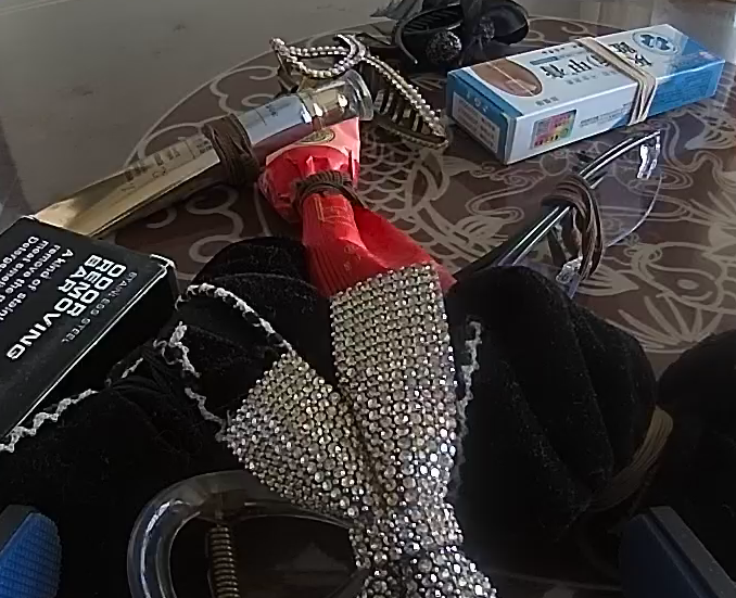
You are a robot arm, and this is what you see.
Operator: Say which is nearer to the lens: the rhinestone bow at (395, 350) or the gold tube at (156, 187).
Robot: The rhinestone bow
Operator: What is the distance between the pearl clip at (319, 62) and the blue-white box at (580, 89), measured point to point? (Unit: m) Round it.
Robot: 0.10 metres
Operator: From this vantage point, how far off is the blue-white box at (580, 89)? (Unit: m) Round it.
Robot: 0.22 metres
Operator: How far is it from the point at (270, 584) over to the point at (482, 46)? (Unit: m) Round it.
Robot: 0.25 metres
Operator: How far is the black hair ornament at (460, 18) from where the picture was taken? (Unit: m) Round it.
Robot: 0.28 metres
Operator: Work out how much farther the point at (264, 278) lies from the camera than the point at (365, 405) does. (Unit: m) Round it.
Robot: 0.04 metres
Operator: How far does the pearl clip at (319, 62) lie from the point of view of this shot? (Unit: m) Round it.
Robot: 0.24 metres
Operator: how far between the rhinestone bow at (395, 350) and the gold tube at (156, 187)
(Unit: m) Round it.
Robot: 0.12 metres
